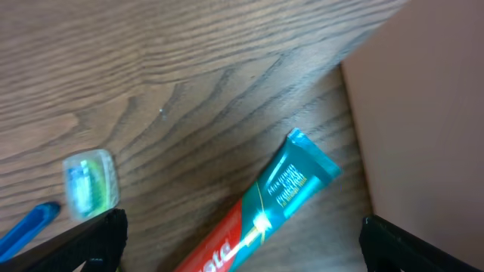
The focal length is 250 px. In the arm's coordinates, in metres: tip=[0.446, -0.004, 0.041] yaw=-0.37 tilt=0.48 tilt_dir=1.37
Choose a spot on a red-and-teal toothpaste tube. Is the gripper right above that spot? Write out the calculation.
Red-and-teal toothpaste tube: at (266, 210)
Going straight down, the gripper lands at: (247, 199)
Error right in the picture ≈ 0.010 m
Error up in the picture ≈ -0.005 m
Picture right, in the arm's axes = (cos(yaw), sin(yaw)) = (cos(-0.37), sin(-0.37)) = (0.932, -0.362)
Picture up, in the arm's axes = (-sin(yaw), cos(yaw)) = (0.362, 0.932)
Move = error right * picture right + error up * picture up = 0.010 * (0.932, -0.362) + (-0.005) * (0.362, 0.932) = (0.008, -0.008) m
Target = tip + move = (0.446, -0.004) + (0.008, -0.008) = (0.454, -0.012) m
Length of the move = sqrt(0.008^2 + (-0.008)^2) = 0.011 m
Lined up (within 0.02 m)? 0.011 < 0.02, so yes
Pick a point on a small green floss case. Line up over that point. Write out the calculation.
Small green floss case: at (89, 183)
Going straight down, the gripper lands at: (247, 199)
Error right in the picture ≈ -0.088 m
Error up in the picture ≈ 0.008 m
Picture right, in the arm's axes = (cos(yaw), sin(yaw)) = (cos(-0.37), sin(-0.37)) = (0.932, -0.362)
Picture up, in the arm's axes = (-sin(yaw), cos(yaw)) = (0.362, 0.932)
Move = error right * picture right + error up * picture up = -0.088 * (0.932, -0.362) + 0.008 * (0.362, 0.932) = (-0.079, 0.039) m
Target = tip + move = (0.446, -0.004) + (-0.079, 0.039) = (0.367, 0.035) m
Length of the move = sqrt((-0.079)^2 + 0.039^2) = 0.088 m
Lined up before moving (within 0.02 m)? 0.088 >= 0.02, so no
